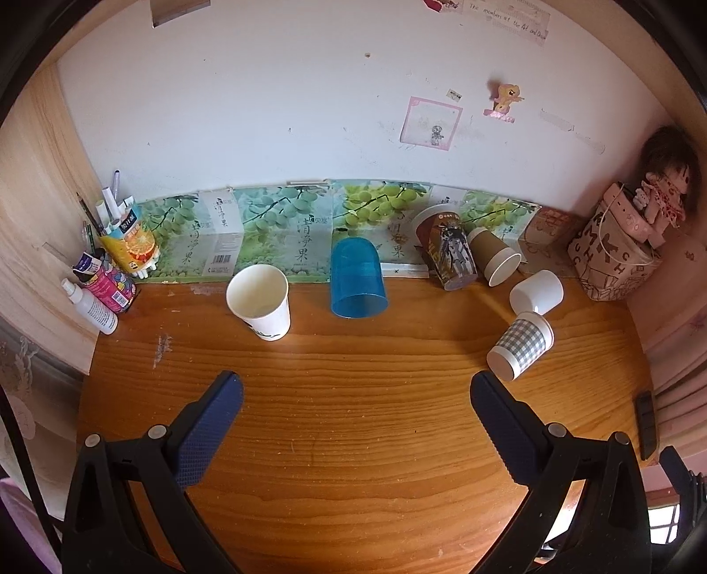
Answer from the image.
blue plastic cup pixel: x=357, y=278
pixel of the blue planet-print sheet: Blue planet-print sheet not visible.
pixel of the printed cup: x=449, y=250
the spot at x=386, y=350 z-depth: 34.9 cm.
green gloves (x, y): No green gloves in this image.
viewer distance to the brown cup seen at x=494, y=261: 37.2 cm.
